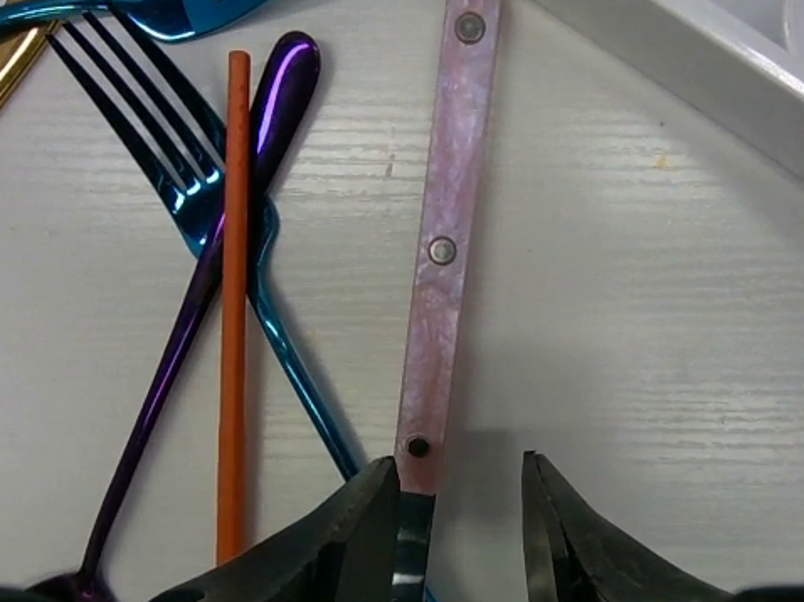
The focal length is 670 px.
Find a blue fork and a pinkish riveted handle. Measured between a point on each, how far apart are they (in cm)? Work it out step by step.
Blue fork: pixel (167, 7), depth ≈ 14.6 cm
Pinkish riveted handle: pixel (473, 4), depth ≈ 14.0 cm
Difference in the image plane ≈ 6.8 cm
Depth difference = 14.6 - 14.0 = 0.6 cm
Straight-line distance = √(difference in the image plane² + depth difference²) = √(6.8² + 0.6²) = 6.8 cm
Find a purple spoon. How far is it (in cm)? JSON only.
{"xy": [290, 74], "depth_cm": 14.7}
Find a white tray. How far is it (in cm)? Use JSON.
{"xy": [683, 36], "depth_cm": 11.5}
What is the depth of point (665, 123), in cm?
14.8
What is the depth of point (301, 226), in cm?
15.9
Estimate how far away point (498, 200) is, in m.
0.154
